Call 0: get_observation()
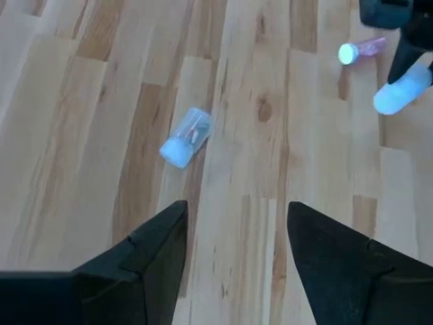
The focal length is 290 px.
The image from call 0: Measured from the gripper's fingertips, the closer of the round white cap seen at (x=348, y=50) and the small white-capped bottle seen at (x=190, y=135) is the small white-capped bottle.
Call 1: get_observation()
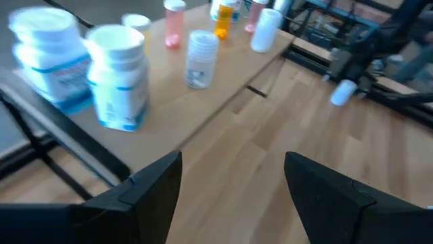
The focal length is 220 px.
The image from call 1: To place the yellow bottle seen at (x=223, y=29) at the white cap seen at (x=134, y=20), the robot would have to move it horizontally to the left in the image.
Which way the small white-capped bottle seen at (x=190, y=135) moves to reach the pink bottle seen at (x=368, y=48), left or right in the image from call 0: right.
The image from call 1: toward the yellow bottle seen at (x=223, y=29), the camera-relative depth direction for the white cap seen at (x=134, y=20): farther
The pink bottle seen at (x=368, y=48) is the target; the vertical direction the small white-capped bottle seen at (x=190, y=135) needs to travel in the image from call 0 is up.
